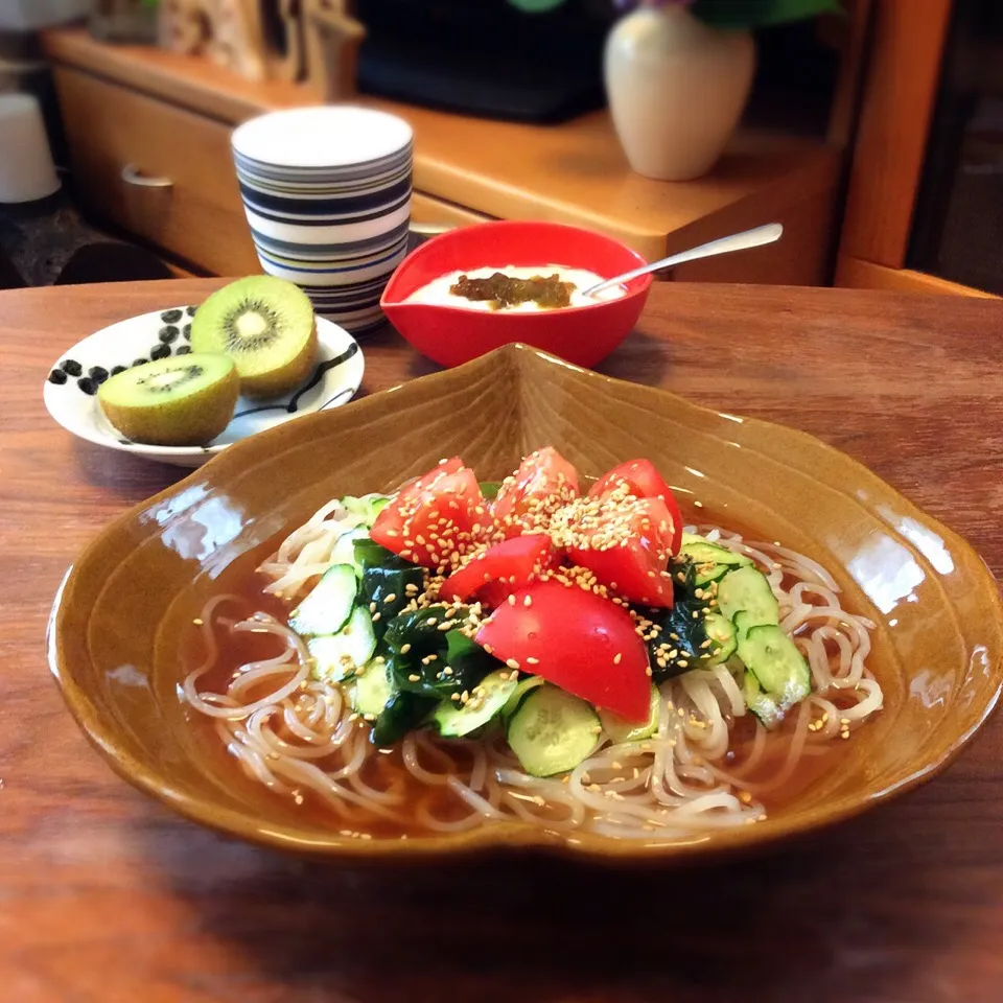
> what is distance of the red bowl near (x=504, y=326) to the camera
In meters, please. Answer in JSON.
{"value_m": 0.650}
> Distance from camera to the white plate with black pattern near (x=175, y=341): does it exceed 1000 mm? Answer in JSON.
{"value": false}
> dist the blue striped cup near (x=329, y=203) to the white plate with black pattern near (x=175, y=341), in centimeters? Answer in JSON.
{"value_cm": 9.4}
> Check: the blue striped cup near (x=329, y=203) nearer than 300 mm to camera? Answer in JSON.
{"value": false}
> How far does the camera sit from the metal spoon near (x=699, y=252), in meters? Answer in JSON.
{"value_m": 0.701}
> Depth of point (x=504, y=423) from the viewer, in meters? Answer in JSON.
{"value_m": 0.610}
